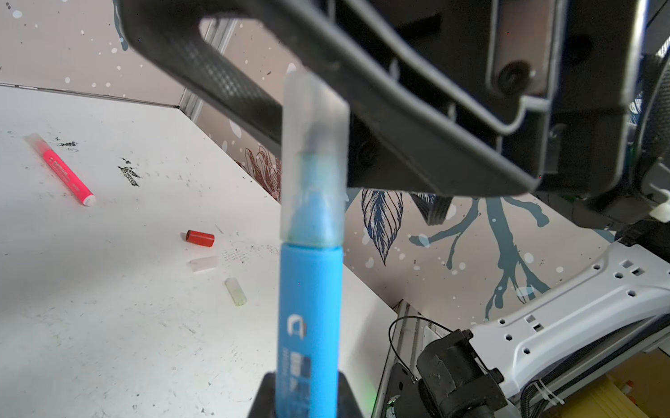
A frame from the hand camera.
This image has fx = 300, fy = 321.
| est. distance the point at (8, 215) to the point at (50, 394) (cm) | 20 |
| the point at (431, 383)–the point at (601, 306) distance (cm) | 18 |
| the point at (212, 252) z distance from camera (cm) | 44 |
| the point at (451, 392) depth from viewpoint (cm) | 34 |
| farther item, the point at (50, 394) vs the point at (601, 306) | point at (601, 306) |
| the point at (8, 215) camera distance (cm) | 29 |
